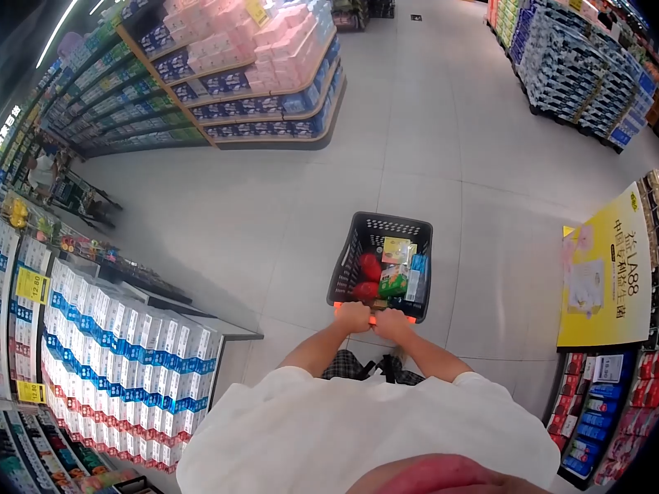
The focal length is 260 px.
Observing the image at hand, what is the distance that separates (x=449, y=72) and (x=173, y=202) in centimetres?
278.6

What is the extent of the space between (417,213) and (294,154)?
1106mm

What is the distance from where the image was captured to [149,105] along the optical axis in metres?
1.64

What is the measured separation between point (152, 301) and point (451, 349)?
1.67m

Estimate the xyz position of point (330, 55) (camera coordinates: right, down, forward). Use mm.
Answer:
(29, -1428, 1516)

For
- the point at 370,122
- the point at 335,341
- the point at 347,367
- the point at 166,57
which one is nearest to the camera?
the point at 335,341

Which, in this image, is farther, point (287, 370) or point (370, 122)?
point (370, 122)

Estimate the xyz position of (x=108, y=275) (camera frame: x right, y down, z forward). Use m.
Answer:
(-1.221, 0.186, 1.015)

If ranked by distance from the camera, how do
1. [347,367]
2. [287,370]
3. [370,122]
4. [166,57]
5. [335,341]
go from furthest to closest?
[370,122], [166,57], [347,367], [335,341], [287,370]

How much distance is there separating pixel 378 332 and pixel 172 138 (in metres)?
2.80

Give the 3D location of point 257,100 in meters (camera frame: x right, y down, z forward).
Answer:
(-0.470, -0.977, 1.449)

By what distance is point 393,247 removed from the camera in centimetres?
122.5

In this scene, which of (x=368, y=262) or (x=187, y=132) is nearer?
(x=368, y=262)

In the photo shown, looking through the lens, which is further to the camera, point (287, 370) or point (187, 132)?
point (187, 132)

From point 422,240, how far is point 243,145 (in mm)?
1714

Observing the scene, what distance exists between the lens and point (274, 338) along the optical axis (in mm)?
1536

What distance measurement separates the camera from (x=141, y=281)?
1238 millimetres

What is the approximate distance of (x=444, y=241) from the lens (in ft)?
5.03

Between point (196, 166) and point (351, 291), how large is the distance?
179.7 centimetres

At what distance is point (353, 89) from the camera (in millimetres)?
2001

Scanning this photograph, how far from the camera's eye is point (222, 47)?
101.8cm

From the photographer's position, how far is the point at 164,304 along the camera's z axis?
3.660ft

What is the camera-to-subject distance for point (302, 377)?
357 millimetres
